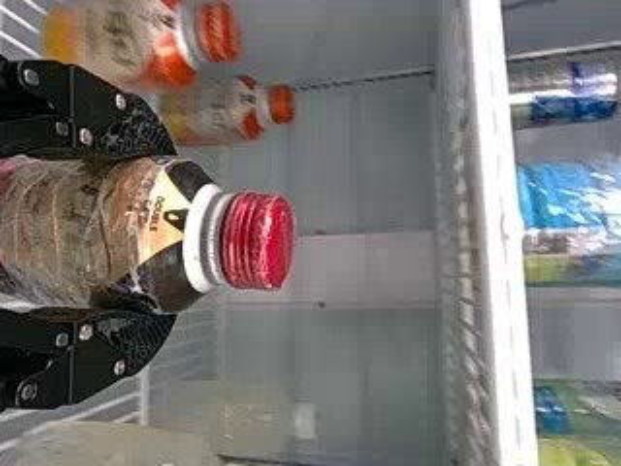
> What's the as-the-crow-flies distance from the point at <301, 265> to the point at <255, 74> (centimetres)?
24.2 centimetres
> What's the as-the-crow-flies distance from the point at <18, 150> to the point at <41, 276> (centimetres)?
6.9 centimetres
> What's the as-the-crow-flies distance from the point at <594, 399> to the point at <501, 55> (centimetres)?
26.5 centimetres
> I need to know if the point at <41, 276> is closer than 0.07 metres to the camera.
no
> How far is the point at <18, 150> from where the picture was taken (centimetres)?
10.9 centimetres
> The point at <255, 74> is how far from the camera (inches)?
20.1 inches
